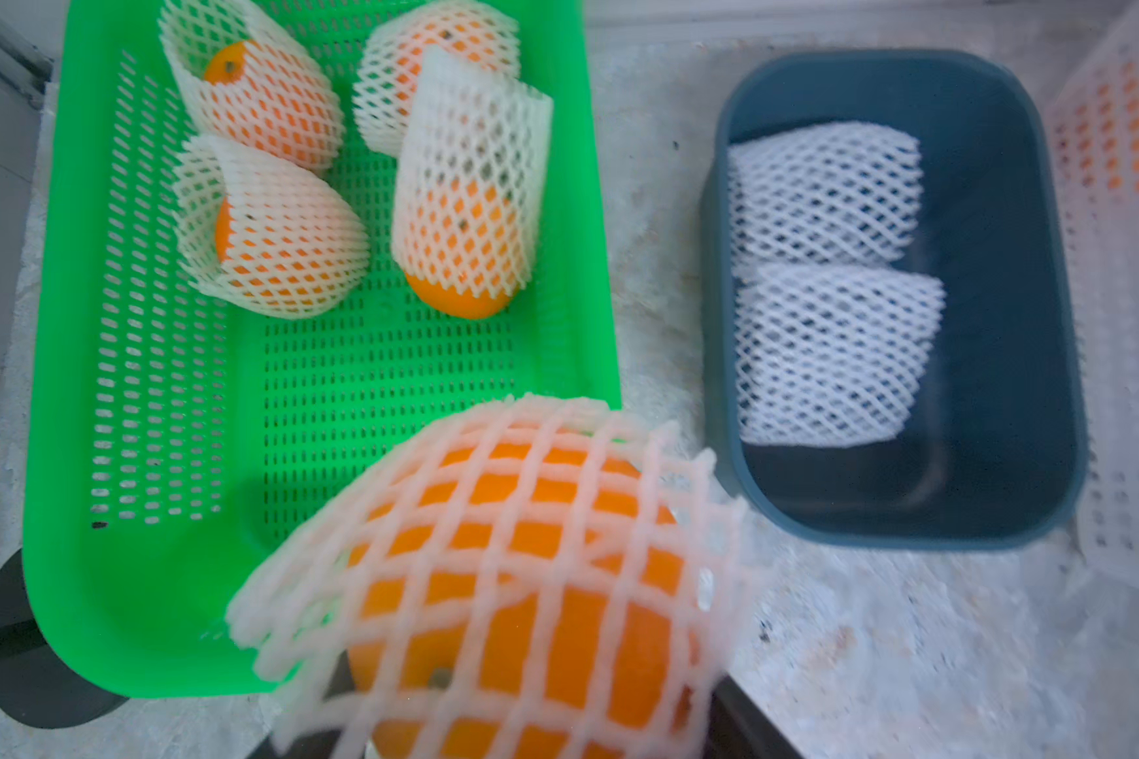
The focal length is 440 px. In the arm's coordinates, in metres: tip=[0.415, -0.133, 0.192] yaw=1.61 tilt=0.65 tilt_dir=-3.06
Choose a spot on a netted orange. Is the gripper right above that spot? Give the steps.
Netted orange: pixel (526, 578)
Going straight down, the gripper lands at: (529, 654)
Gap right in the picture ≈ 0.000 m
Gap up in the picture ≈ 0.020 m
Picture right, in the arm's axes = (cos(yaw), sin(yaw)) = (cos(1.61), sin(1.61)) = (-0.039, 0.999)
Picture up, in the arm's axes = (-sin(yaw), cos(yaw)) = (-0.999, -0.039)
Move = gap right * picture right + gap up * picture up = 0.000 * (-0.039, 0.999) + 0.020 * (-0.999, -0.039) = (-0.020, -0.001) m
Target = tip + move = (0.415, -0.133) + (-0.020, -0.001) = (0.395, -0.134) m
Length of the move = sqrt((-0.020)^2 + (-0.001)^2) = 0.02002 m
Lined up (within 0.02 m)? 0.02002 >= 0.02, so no
